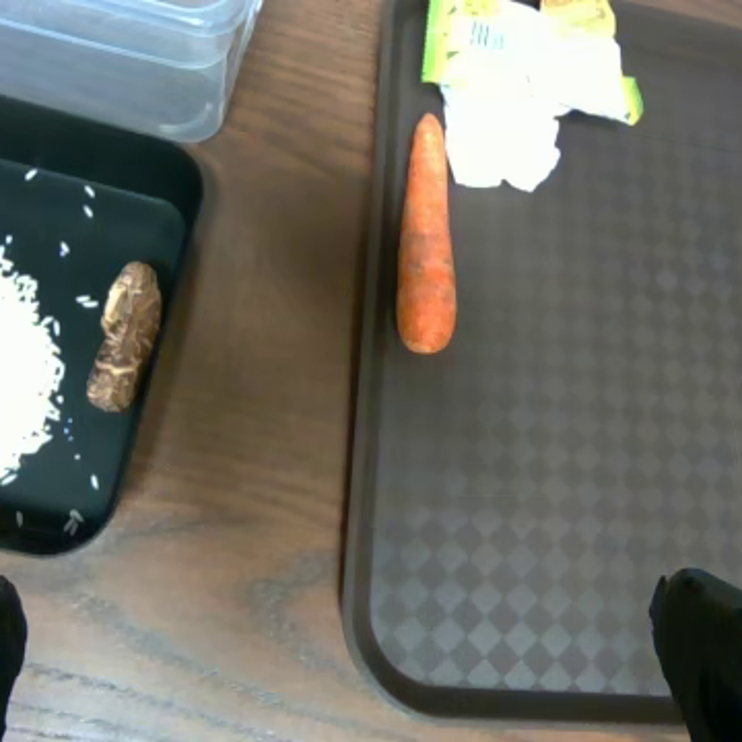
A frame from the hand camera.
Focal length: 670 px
### The black tray at (590, 454), left of the hand or right of it? Answer in a sentence.
I'd say right.

### Compute the distance from the fingertips to the orange carrot at (425, 297). Answer in a sentence.
I'd put it at 0.235 m.

### Is the black tray at (590, 454) beyond where the jaws end up after a 0.4 m advance along their pointing direction?
no

